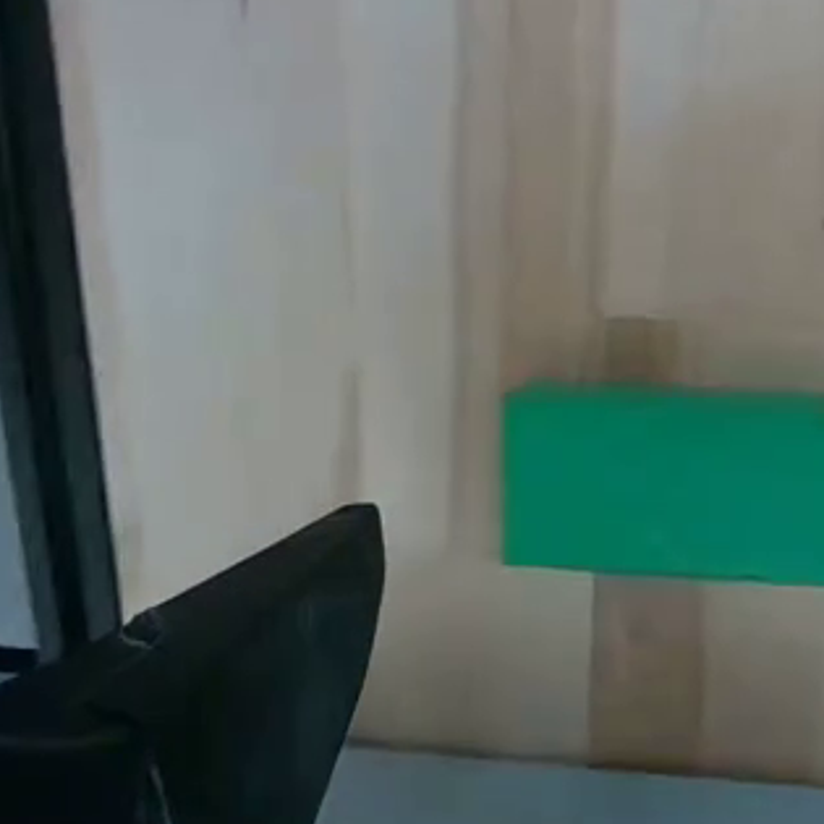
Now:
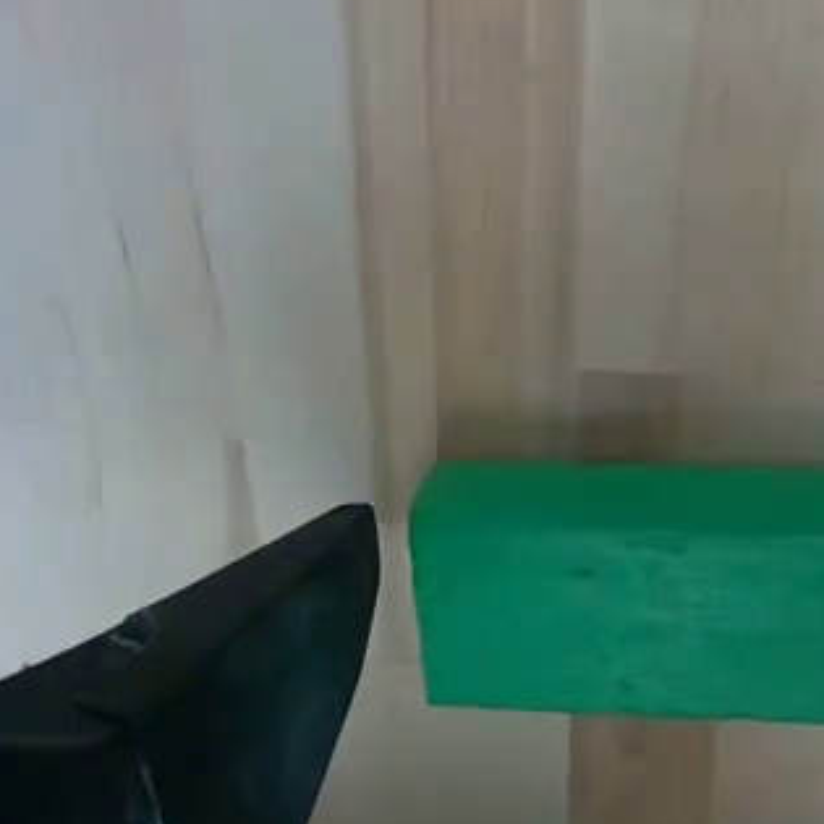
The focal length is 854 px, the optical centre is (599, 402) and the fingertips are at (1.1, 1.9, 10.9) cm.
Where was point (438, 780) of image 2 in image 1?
[486, 654]
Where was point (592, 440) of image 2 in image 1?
[614, 367]
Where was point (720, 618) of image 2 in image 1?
[723, 502]
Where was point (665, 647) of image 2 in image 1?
[684, 523]
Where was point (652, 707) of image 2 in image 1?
[674, 569]
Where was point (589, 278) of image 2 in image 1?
[617, 247]
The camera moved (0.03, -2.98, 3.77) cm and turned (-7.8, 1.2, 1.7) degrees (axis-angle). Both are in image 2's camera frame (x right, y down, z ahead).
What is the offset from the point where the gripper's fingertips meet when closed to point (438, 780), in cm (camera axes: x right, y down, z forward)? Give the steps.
Same point in image 1: (486, 654)
Lens distortion: small
With the camera's turn undone = (486, 654) rotated by (7.8, -1.2, -1.7) degrees = (477, 536)
Parallax in y = 536 - 780 = -244 px
Pixels from centre = 536 - 402 = 134 px
Depth = (focal length * move down - pixels from centre * move ahead) / parallax = (854 * (-2.98) - 134 * 3.77) / (-244) = (-2544.92 - 505.18) / (-244) = -3050.1 / (-244) = 12.5 cm
Right of the camera = (x - centre x) * depth / focal length = (438 - 599) * 12.5 / 854 = -2.4 cm
Down from the camera = (y - centre y) * depth / focal length = (780 - 402) * 12.5 / 854 = 5.5 cm
Offset = (right, down, depth) - fingertips = (-2.4, 5.5, 12.5) - (1.1, 1.9, 10.9) = (-3.5, 3.6, 1.6) cm
Would the fingertips close on that exact spot? no
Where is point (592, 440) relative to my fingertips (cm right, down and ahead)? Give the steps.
Same point in image 1: (614, 367)
Lens distortion: small
With the camera's turn undone = (614, 367) rotated by (7.8, -1.2, -1.7) degrees = (593, 249)
Parallax in y = 249 - 440 = -191 px
Pixels from centre = 249 - 402 = -153 px
Depth = (focal length * move down - pixels from centre * move ahead) / parallax = (854 * (-2.98) - (-153) * 3.77) / (-191) = (-2544.92 - (-576.81)) / (-191) = -1968.11 / (-191) = 10.3 cm
Right of the camera = (x - centre x) * depth / focal length = (592 - 599) * 10.3 / 854 = -0.1 cm
Down from the camera = (y - centre y) * depth / focal length = (440 - 402) * 10.3 / 854 = 0.5 cm
Offset = (right, down, depth) - fingertips = (-0.1, 0.5, 10.3) - (1.1, 1.9, 10.9) = (-1.2, -1.4, -0.6) cm
Would the fingertips close on that exact spot? maybe
